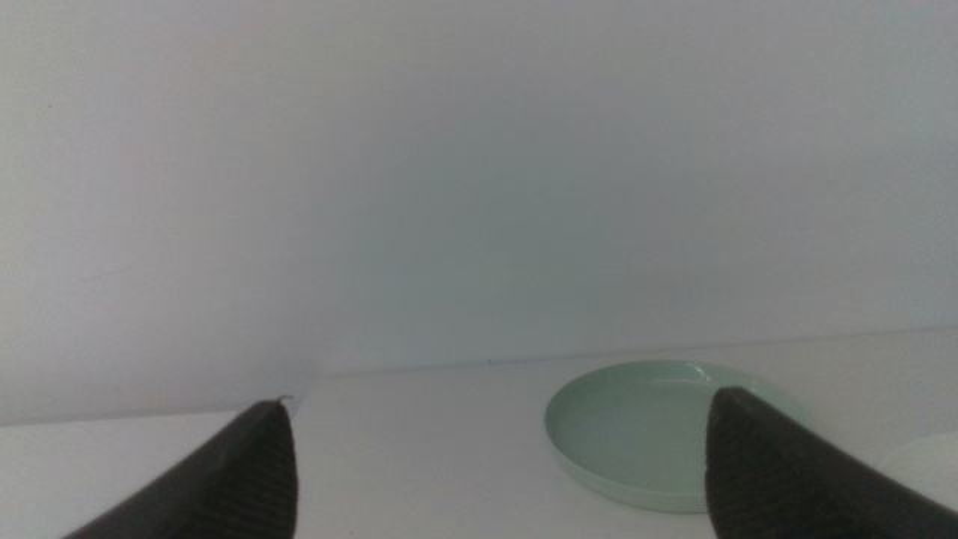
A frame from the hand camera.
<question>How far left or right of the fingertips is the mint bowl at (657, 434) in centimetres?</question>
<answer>Estimate: 13.0 cm to the right.</answer>
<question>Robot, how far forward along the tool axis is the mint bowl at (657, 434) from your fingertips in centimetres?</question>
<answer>32.9 cm or so.</answer>
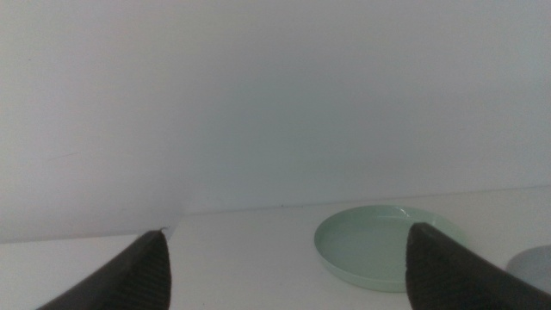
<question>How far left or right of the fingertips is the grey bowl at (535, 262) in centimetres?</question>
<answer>Estimate: 29.4 cm to the right.</answer>
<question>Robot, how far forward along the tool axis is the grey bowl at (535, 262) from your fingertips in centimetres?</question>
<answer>27.3 cm or so.</answer>
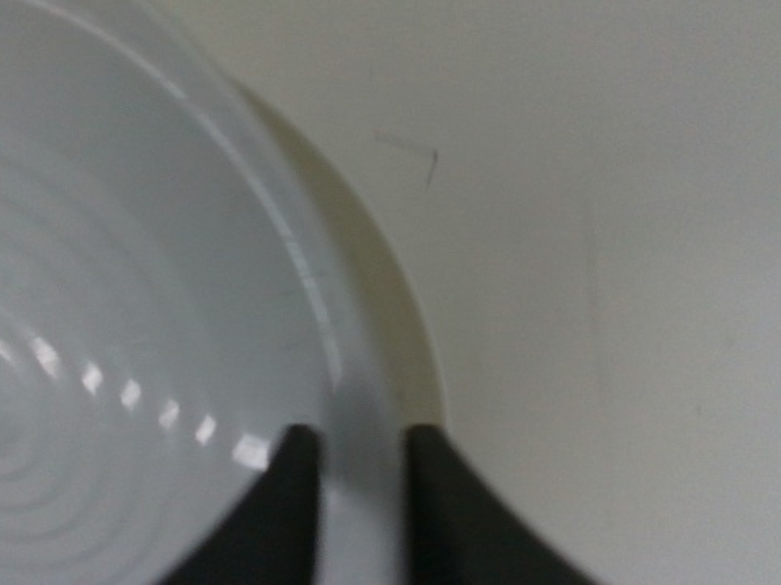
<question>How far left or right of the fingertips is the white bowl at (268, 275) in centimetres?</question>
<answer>Estimate: 1.6 cm to the left.</answer>
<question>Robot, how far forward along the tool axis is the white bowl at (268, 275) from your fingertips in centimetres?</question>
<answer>3.2 cm or so.</answer>
